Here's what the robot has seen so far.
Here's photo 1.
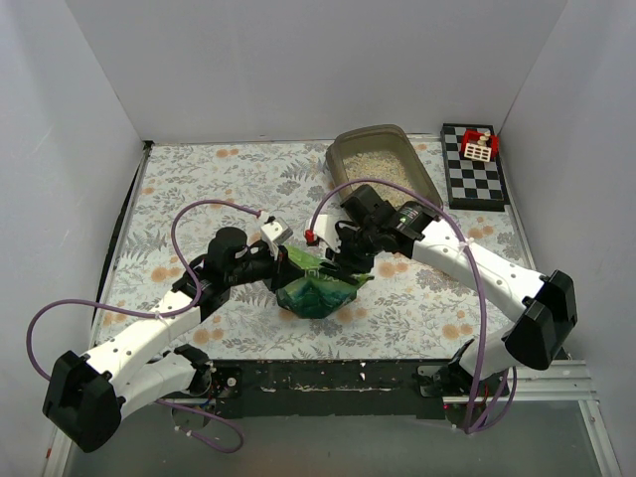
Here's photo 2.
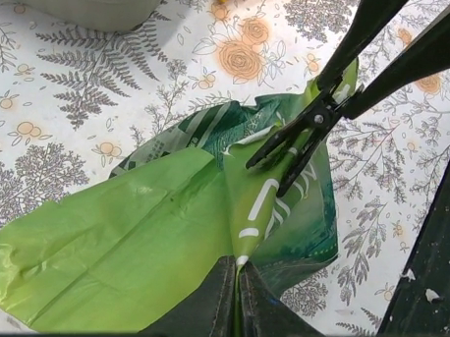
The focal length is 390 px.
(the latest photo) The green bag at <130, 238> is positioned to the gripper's left.
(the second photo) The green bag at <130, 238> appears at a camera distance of 0.159 meters.
